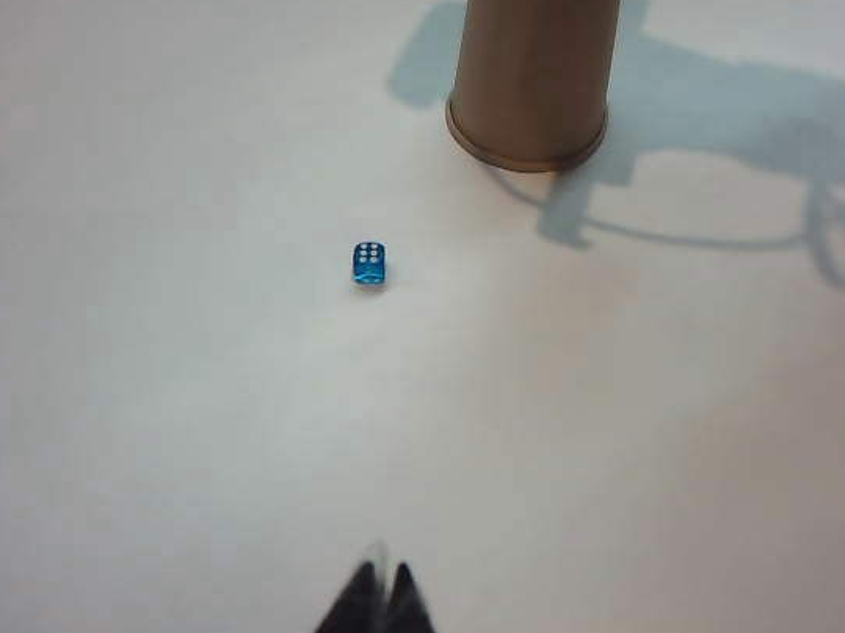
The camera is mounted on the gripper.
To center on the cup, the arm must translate right.
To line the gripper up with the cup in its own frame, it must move 3.3 cm up.
